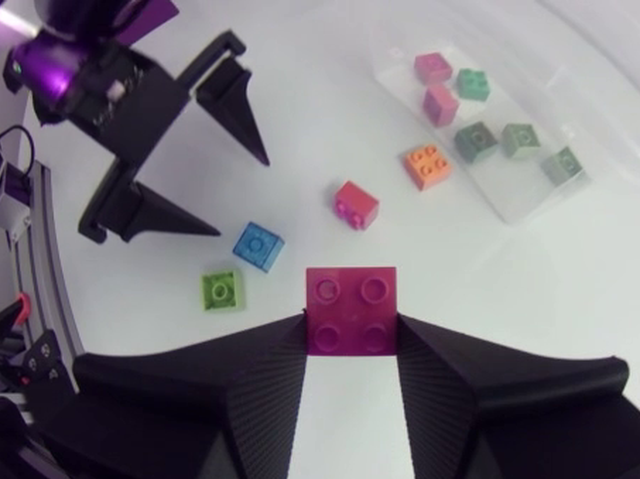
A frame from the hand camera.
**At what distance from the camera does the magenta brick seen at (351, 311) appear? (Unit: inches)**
4.0

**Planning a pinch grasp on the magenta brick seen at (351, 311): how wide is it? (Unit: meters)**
0.029

